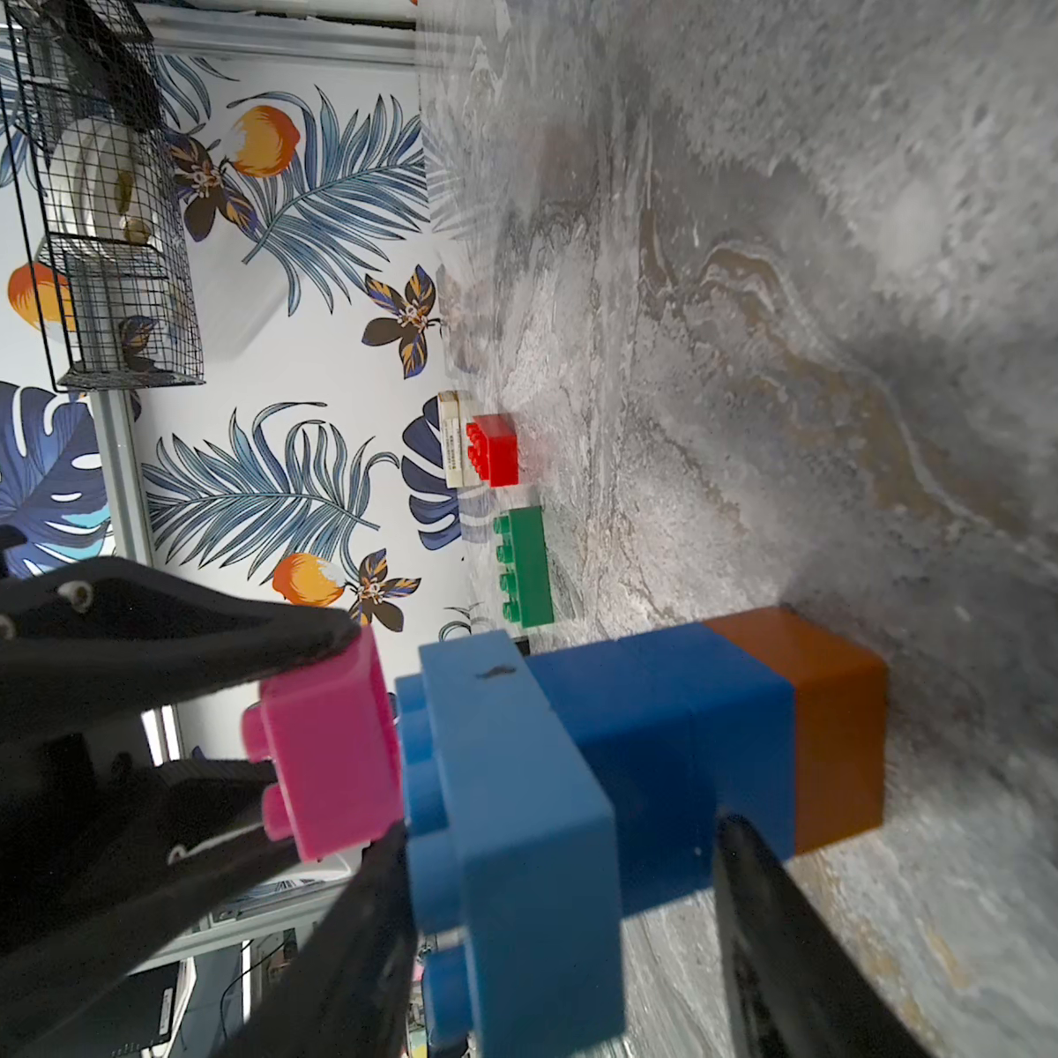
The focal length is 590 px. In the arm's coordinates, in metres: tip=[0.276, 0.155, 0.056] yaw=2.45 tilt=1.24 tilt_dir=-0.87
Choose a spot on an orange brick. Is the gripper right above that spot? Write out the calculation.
Orange brick: at (838, 732)
Spot straight below the gripper: (861, 774)
Error right in the picture ≈ 0.006 m (as if seen from straight overhead; perspective puts the point's pixel left of the landing spot)
Error up in the picture ≈ 0.016 m
Picture right, in the arm's axes = (cos(yaw), sin(yaw)) = (cos(2.45), sin(2.45)) = (-0.770, 0.638)
Picture up, in the arm's axes = (-sin(yaw), cos(yaw)) = (-0.638, -0.770)
Move = error right × picture right + error up × picture up = 0.006 × (-0.770, 0.638) + 0.016 × (-0.638, -0.770) = (-0.015, -0.008) m
Goal = tip + move = (0.276, 0.155) + (-0.015, -0.008) = (0.261, 0.147) m
Length of the move = √((-0.015)² + (-0.008)²) = 0.017 m
Lined up (within 0.02 m)? 0.017 < 0.02, so yes
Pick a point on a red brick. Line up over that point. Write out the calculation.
Red brick: at (495, 450)
Spot straight below the gripper: (861, 774)
Error right in the picture ≈ -0.292 m
Error up in the picture ≈ 0.006 m
Picture right, in the arm's axes = (cos(yaw), sin(yaw)) = (cos(2.45), sin(2.45)) = (-0.770, 0.638)
Picture up, in the arm's axes = (-sin(yaw), cos(yaw)) = (-0.638, -0.770)
Move = error right × picture right + error up × picture up = -0.292 × (-0.770, 0.638) + 0.006 × (-0.638, -0.770) = (0.221, -0.191) m
Goal = tip + move = (0.276, 0.155) + (0.221, -0.191) = (0.497, -0.036) m
Length of the move = √(0.221² + (-0.191)²) = 0.292 m
Lined up already (within 0.02 m)? 0.292 ≥ 0.02, so no
